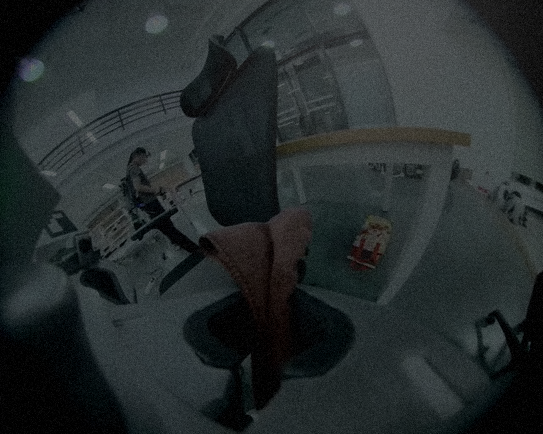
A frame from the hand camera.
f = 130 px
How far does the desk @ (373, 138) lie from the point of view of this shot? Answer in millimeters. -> Its depth is about 158 millimeters.
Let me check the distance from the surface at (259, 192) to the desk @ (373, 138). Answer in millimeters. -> Close to 265 millimeters.
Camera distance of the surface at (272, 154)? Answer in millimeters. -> Its depth is about 250 millimeters.
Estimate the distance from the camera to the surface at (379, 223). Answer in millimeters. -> The camera is 725 millimeters from the surface at (379, 223).
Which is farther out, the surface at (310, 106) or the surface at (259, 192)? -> The surface at (310, 106) is the farther one.
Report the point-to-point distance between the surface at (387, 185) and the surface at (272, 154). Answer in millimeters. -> 1157 millimeters or so.
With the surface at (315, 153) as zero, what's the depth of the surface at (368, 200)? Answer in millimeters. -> The surface at (368, 200) is 1000 millimeters farther back.
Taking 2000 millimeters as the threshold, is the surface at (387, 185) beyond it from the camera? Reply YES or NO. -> NO
